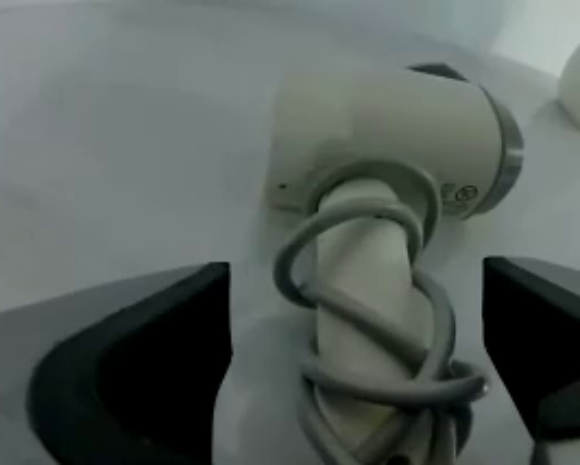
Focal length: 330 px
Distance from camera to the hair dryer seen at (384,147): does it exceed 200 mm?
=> no
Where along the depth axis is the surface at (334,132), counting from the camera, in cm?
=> 11.3 cm
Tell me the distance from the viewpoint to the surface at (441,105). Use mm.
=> 113 mm
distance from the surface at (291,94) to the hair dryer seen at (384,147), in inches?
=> 1.6 in
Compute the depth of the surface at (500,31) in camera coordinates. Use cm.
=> 36.2 cm
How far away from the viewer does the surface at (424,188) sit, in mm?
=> 118 mm
